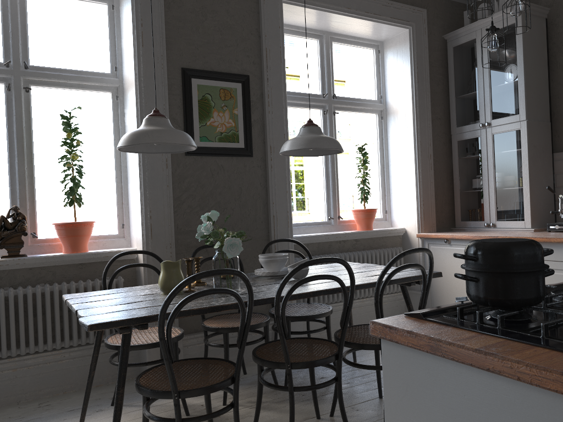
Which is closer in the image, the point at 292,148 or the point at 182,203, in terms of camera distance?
the point at 292,148

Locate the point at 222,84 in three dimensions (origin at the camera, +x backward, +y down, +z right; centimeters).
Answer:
(-356, -93, -59)

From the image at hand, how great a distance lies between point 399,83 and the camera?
468 cm

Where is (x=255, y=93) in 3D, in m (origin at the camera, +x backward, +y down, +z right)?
(-3.71, -0.90, -0.36)

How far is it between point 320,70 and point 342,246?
5.38ft

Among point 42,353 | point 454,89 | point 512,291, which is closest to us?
point 512,291

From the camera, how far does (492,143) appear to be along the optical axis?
14.2 ft

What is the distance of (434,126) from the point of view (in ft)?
15.4

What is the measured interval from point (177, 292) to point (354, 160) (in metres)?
7.63

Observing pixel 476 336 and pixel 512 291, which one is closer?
pixel 476 336

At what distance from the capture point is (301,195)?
8527 mm

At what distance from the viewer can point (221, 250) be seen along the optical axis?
237 centimetres

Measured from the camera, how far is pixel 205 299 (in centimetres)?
228

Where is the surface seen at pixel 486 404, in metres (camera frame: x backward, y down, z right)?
(-0.89, 0.35, 0.34)

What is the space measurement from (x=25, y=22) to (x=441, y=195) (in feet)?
12.1

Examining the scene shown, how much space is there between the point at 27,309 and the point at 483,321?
297 cm

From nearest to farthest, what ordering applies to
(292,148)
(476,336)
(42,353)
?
(476,336), (292,148), (42,353)

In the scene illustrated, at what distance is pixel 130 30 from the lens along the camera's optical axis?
3.30m

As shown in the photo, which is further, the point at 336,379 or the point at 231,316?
the point at 231,316

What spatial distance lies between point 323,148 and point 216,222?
120 centimetres

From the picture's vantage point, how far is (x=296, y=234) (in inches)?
168

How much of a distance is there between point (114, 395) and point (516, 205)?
3.41 metres

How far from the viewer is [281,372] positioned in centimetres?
337
